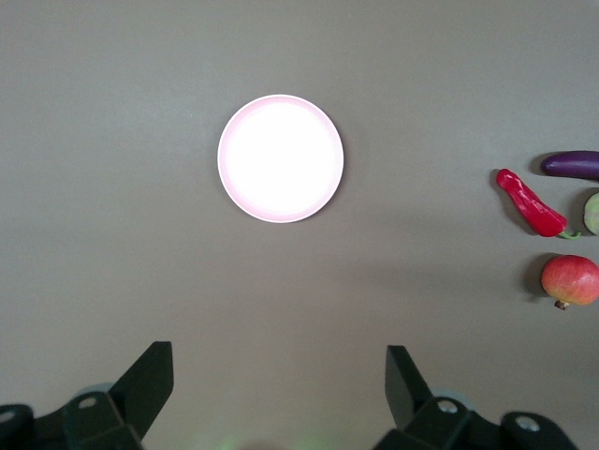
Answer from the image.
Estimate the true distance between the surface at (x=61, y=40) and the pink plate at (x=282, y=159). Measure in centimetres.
I get 40.2cm.
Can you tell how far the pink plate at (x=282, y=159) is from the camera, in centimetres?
58.8cm from the camera.
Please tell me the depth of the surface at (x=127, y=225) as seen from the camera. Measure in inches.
Close to 24.6in.
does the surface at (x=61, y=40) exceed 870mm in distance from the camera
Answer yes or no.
No
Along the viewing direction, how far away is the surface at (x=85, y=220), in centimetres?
Around 62.8cm.
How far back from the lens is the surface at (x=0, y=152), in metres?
Estimated at 0.613m.
